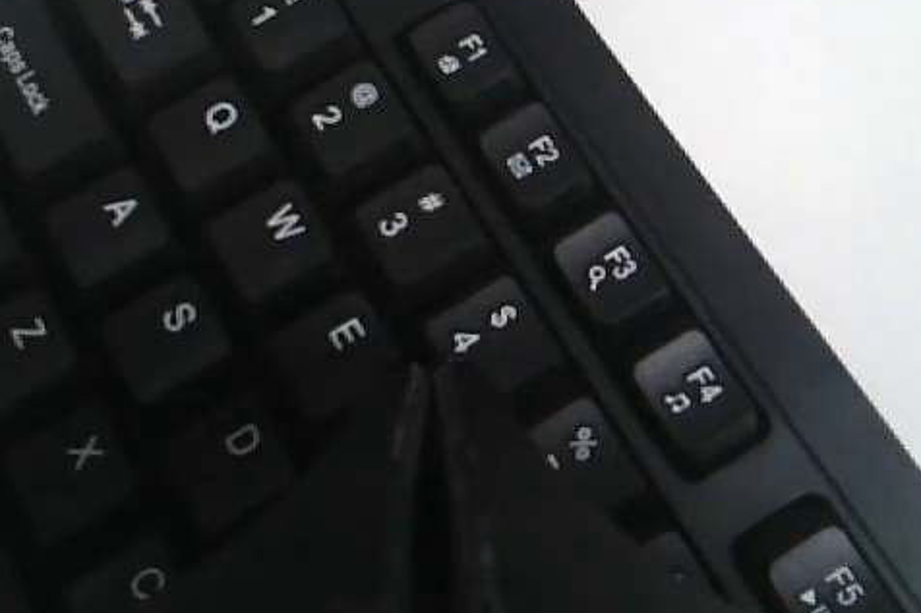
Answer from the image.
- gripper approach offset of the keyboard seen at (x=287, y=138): 0.036 m
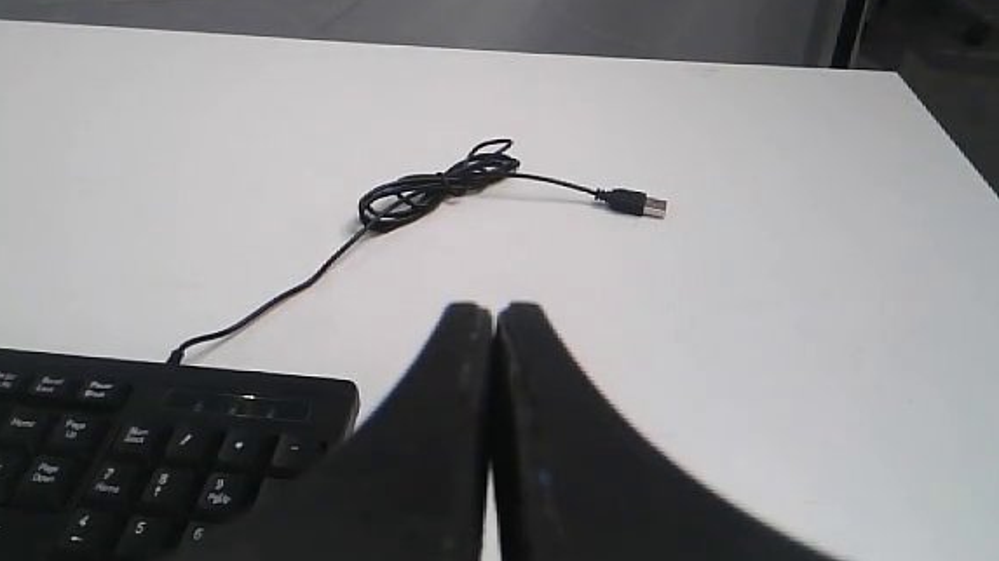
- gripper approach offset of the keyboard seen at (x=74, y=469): 0.147 m
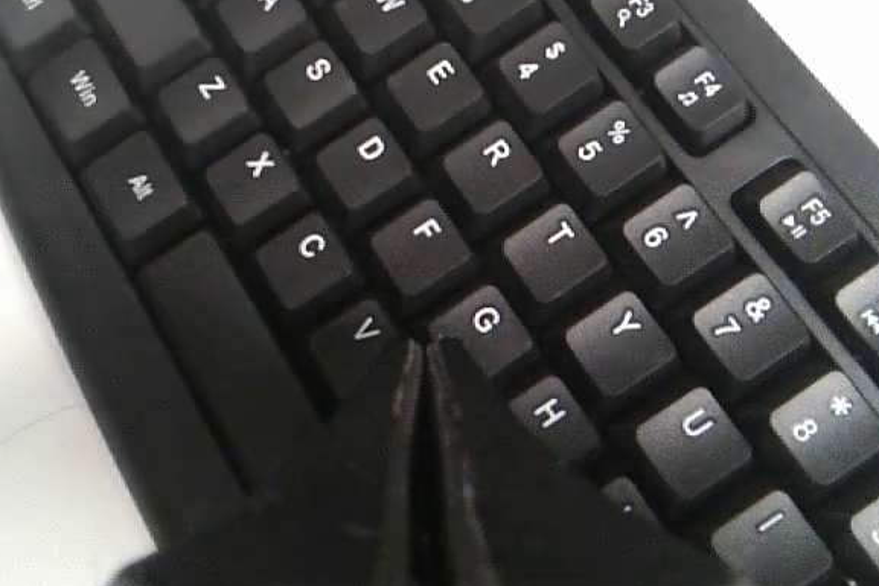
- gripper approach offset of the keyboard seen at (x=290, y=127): 0.041 m
